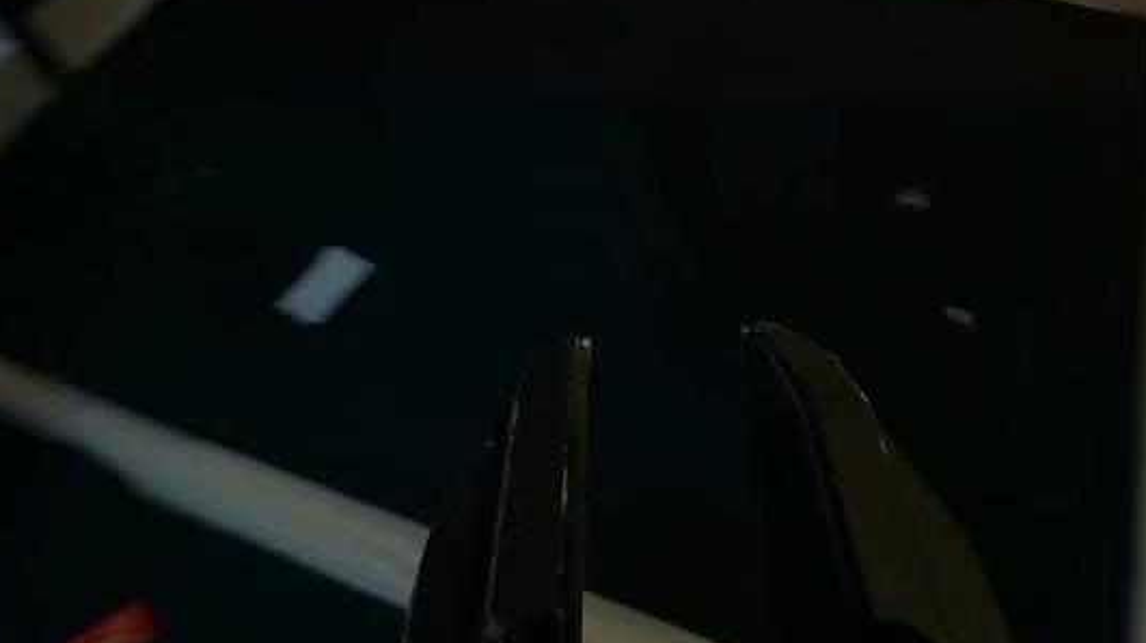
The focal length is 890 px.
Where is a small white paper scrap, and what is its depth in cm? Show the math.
Pixel: (316, 294)
Edge pixels: (292, 318), (353, 254)
Size in the image = √((353 − 292)² + (318 − 254)²) = 88 px
True size ≈ 9.0 cm
Distance from the camera = focal length × true size / size in the image = 890 × 9.0 / 88 = 91.0 cm
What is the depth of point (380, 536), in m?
0.772
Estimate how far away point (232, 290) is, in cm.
93.1
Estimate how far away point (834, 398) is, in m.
0.087
